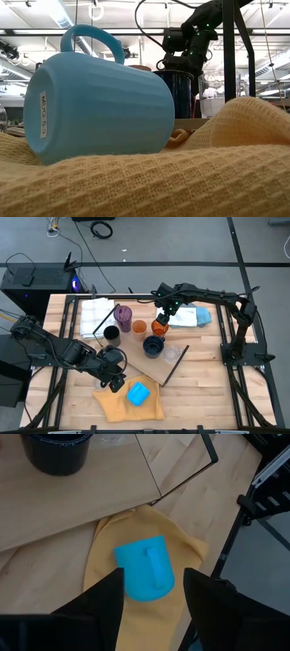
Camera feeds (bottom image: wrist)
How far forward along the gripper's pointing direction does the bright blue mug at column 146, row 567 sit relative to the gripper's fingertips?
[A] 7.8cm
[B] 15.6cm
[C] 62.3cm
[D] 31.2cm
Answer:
B
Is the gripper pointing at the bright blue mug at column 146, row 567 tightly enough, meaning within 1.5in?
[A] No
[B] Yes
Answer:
A
